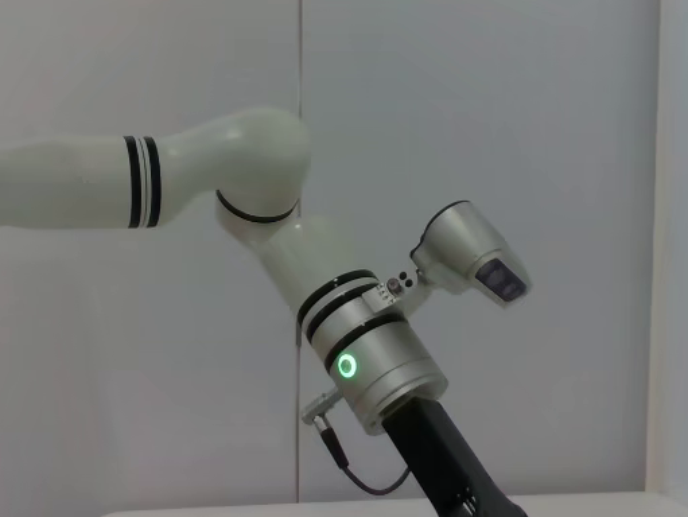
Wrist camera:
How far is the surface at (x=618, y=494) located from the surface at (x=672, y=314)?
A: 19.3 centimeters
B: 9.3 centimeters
A
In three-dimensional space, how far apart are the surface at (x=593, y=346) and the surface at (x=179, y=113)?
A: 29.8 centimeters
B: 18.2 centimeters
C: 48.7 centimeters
C
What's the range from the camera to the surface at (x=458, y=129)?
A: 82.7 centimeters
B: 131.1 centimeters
A
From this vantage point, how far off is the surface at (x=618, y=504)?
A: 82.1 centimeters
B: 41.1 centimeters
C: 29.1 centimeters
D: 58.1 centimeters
A
